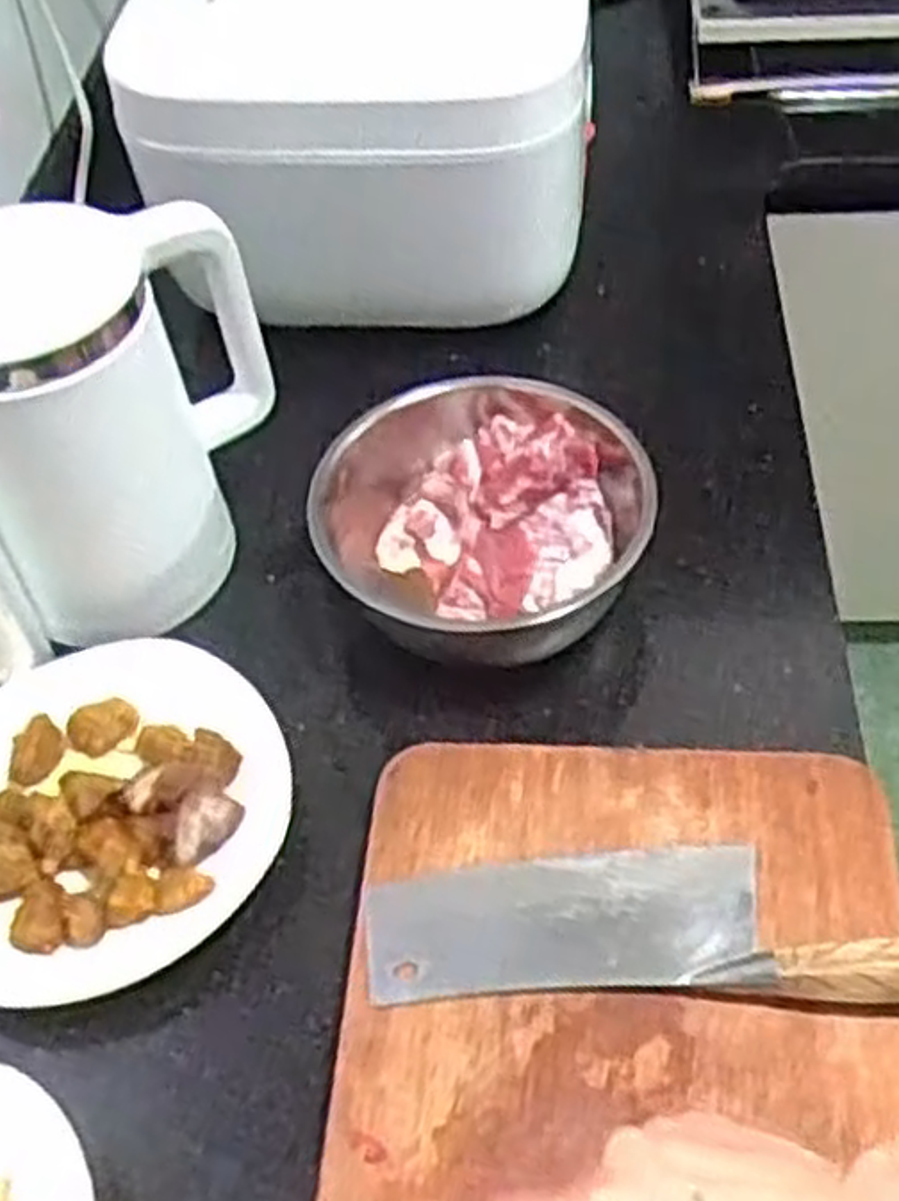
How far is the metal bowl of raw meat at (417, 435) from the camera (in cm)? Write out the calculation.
Endpoints: (306, 521), (657, 521)
Actual size ≈ 21.0 cm
Size in pixels = 657 − 306 = 351 px
Focal length ≈ 1270 px
Distance from the camera = focal length × actual size / size in pixels = 1270 × 21.0 / 351 = 76.0 cm
